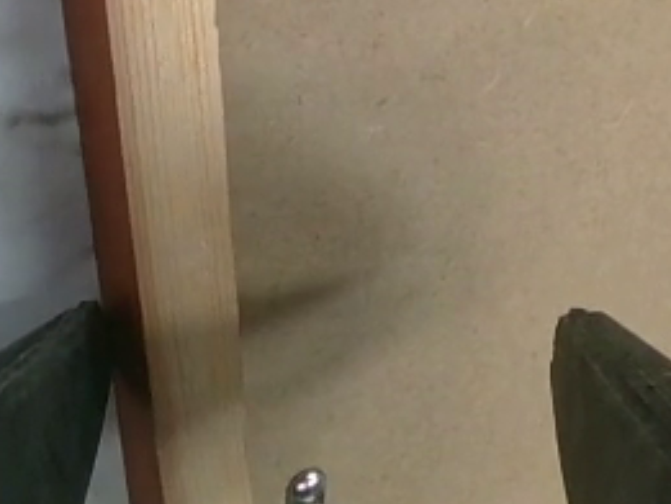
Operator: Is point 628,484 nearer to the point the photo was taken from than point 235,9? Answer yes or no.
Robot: Yes
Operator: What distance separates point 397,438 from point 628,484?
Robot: Roughly 3.5 inches
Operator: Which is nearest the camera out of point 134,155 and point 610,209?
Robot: Point 134,155
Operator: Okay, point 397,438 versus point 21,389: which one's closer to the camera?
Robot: Point 21,389
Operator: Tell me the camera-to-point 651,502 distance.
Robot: Roughly 3.8 inches
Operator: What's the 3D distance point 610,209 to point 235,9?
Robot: Roughly 3.6 inches
